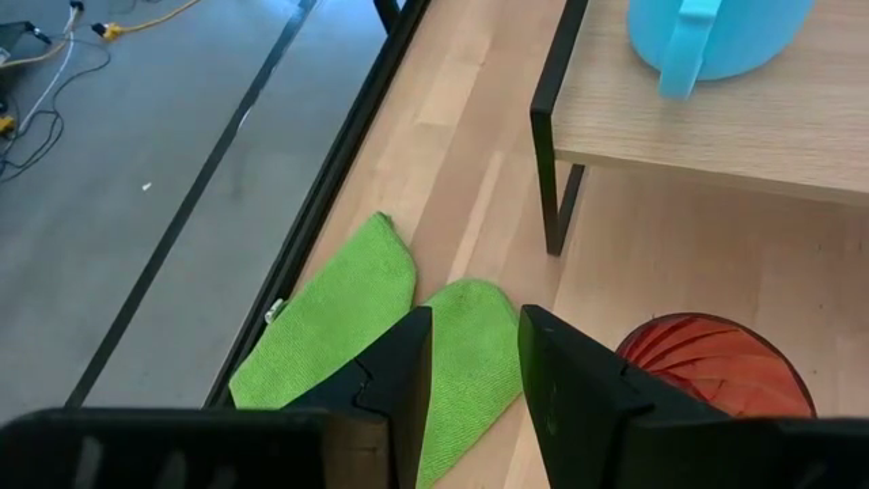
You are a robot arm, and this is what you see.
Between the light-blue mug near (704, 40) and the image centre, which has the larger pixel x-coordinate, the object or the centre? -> the object
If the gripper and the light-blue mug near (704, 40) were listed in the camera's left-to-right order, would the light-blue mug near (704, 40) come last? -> yes
